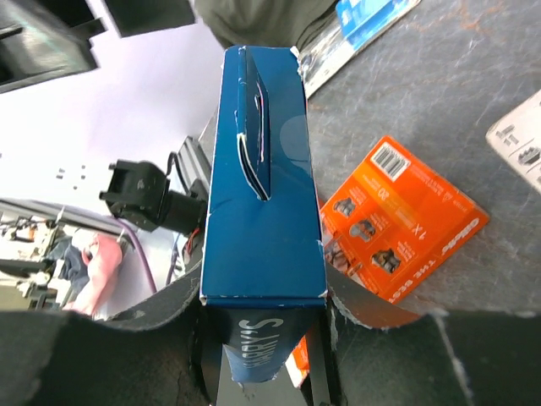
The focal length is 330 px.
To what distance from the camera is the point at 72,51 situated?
0.146 m

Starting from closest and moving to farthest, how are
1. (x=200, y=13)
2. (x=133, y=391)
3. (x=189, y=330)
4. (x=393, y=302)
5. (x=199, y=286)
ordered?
(x=133, y=391) → (x=189, y=330) → (x=199, y=286) → (x=393, y=302) → (x=200, y=13)

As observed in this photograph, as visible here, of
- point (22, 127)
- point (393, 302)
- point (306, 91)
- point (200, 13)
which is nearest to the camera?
point (393, 302)

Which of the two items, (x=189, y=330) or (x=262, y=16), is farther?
(x=262, y=16)

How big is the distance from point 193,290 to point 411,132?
249mm

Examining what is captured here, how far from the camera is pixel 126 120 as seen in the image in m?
0.729

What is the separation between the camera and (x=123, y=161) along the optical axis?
0.468 m

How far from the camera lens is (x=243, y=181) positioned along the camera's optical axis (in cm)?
10.3

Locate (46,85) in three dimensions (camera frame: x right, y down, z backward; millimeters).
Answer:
(-438, -233, -641)

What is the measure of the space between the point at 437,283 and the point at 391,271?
0.102ft

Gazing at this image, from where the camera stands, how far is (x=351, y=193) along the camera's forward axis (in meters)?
0.274

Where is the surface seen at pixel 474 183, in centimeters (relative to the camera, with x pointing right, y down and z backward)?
(13.9, -1.3, -22.1)

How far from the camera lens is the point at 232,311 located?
3.43 inches

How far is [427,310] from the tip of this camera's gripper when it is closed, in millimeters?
136

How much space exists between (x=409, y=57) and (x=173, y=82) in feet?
1.813

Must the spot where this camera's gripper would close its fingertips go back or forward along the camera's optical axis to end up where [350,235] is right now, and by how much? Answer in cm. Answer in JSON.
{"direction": "forward", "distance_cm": 11.0}

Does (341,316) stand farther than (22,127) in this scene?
No

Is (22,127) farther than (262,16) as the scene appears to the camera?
Yes

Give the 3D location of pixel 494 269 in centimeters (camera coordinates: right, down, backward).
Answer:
(13.5, 3.9, -19.5)

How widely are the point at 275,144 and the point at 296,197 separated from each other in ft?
0.074

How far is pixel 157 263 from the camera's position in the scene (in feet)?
2.163

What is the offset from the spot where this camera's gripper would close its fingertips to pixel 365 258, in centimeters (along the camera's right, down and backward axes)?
(7.2, 1.9, -9.1)

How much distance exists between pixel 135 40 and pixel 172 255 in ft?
1.430

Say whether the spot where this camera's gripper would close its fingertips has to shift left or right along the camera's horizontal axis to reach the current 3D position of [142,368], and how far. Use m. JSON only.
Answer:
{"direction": "left", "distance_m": 0.019}

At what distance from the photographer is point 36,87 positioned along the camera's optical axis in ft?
2.095

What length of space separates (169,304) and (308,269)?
0.036 metres

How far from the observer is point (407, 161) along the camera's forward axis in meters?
0.240
